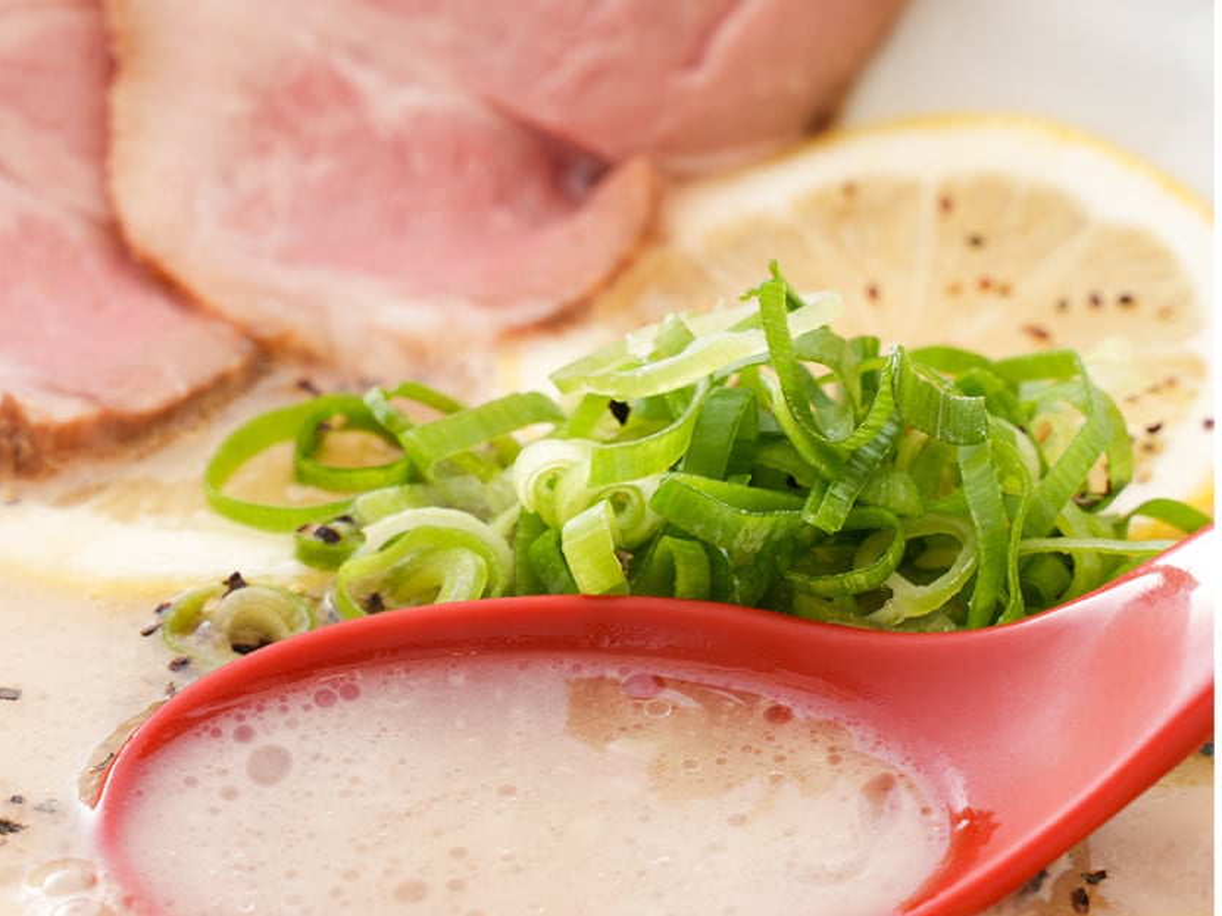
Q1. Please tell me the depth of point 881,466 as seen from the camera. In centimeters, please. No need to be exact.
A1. 17 centimeters

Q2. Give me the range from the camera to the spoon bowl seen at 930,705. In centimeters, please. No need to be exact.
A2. 16 centimeters

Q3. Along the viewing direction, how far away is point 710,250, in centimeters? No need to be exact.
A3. 24 centimeters

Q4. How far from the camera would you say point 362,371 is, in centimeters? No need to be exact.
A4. 22 centimeters

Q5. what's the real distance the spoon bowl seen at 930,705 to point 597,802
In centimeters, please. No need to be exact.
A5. 2 centimeters

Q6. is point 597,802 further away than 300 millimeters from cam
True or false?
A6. false

